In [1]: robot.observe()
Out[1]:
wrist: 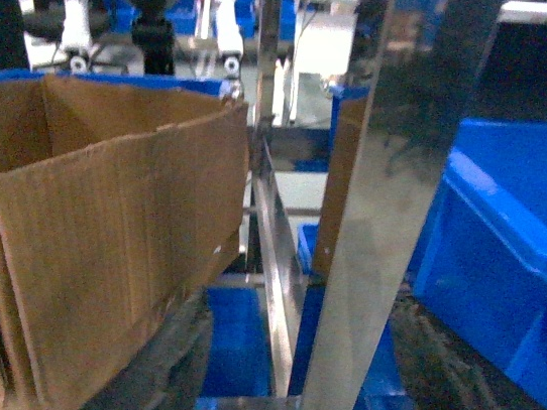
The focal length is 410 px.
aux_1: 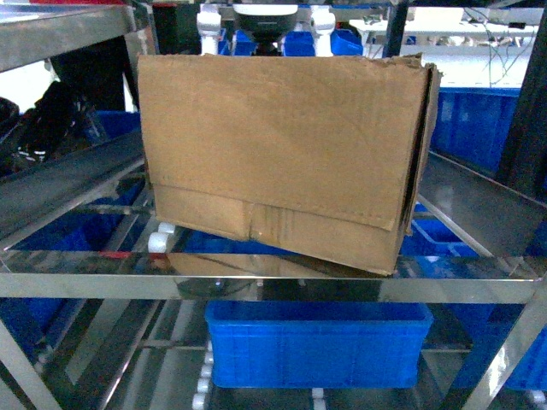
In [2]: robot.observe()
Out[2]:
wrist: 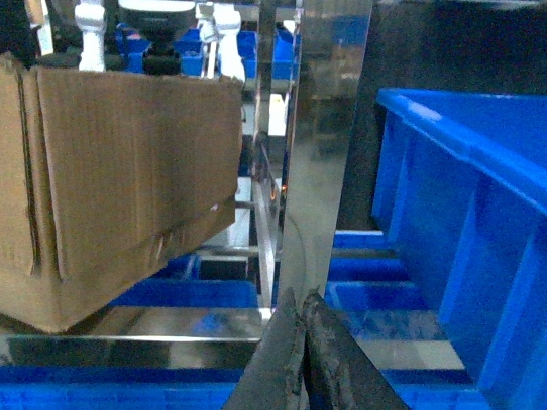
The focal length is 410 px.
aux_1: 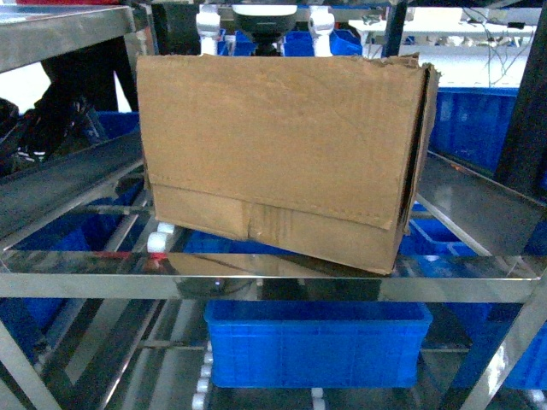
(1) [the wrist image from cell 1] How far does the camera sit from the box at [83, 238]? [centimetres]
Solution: 23.4 cm
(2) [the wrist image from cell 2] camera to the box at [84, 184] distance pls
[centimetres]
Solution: 29.2 cm
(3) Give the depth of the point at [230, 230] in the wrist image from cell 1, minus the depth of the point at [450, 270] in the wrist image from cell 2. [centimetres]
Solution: 16.3 cm
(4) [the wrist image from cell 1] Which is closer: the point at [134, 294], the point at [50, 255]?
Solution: the point at [50, 255]
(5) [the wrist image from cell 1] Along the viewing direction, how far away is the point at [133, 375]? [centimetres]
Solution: 7.0 cm
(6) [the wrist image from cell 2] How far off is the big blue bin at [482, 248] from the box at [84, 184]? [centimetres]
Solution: 29.6 cm
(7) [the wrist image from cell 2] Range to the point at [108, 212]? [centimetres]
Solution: 32.6 cm
